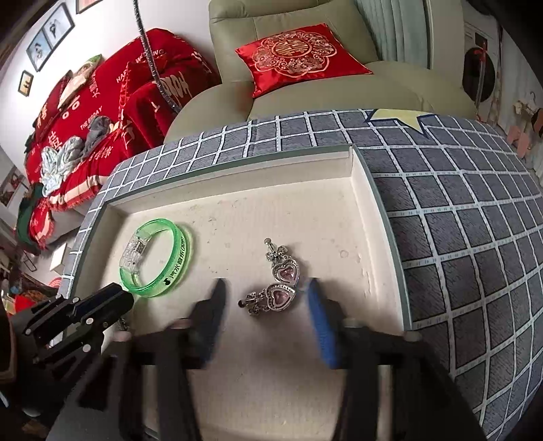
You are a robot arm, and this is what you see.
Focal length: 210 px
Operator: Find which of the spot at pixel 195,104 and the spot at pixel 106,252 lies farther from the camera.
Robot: the spot at pixel 195,104
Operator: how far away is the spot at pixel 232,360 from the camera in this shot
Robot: 11.5 cm
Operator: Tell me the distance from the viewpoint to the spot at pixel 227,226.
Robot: 17.3 cm
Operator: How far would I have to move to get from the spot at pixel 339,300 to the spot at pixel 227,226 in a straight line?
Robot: 10.5 cm
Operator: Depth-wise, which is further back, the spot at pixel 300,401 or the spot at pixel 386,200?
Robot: the spot at pixel 386,200
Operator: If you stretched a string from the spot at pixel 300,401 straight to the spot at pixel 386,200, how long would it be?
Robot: 16.0 cm
